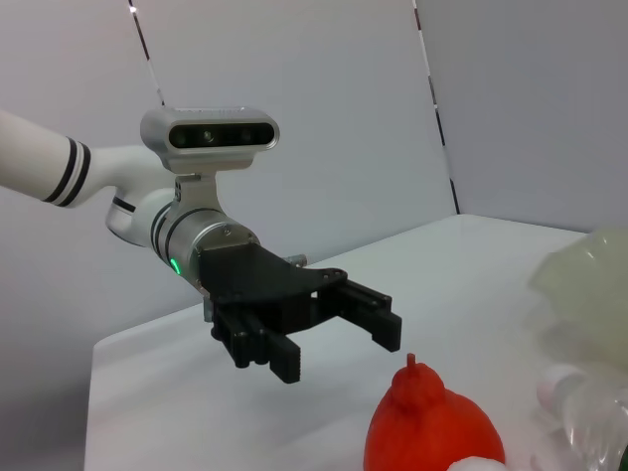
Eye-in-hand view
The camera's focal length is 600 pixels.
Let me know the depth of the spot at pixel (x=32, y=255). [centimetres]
81.8 centimetres.
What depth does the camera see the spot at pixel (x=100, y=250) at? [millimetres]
844 millimetres.
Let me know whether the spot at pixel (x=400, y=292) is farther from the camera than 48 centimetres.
Yep.
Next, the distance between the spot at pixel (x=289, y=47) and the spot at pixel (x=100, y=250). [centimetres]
39.4 centimetres.
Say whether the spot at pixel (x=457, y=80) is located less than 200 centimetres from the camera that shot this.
Yep.
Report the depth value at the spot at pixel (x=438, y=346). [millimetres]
546 millimetres.
